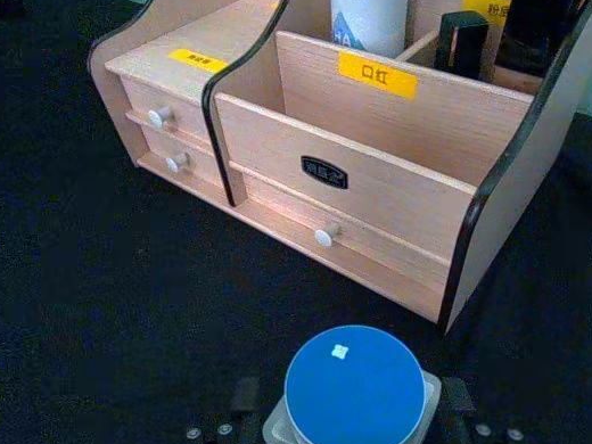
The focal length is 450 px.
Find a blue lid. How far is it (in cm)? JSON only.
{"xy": [353, 386], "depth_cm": 16.1}
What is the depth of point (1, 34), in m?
0.56
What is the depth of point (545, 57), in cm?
21.0
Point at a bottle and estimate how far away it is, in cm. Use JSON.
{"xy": [369, 9], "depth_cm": 24.4}
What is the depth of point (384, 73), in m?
0.24
